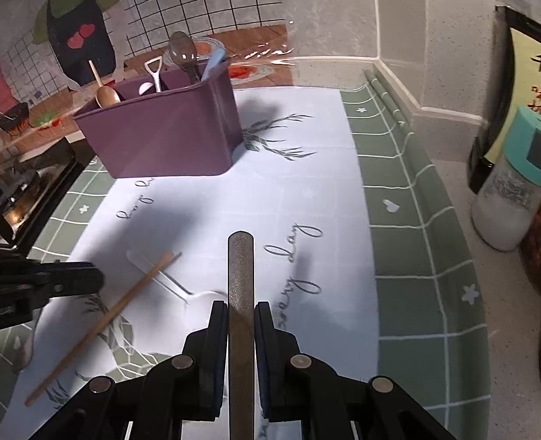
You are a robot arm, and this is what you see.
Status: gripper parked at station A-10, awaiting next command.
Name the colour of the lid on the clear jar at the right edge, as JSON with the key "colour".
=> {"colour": "teal"}
Estimate depth: the spot at pixel (132,92). (in cm)
=> 28.9
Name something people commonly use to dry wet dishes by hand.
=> A tea towel
Can you estimate how far the spot at pixel (8,216) is from the spot at pixel (415,74)? (in cm)
=> 60.2
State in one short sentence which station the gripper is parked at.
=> The gripper is parked at station A-10.
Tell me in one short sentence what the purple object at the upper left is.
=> It is a purple container holding kitchen utensils.
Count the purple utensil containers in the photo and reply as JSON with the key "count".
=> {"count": 1}
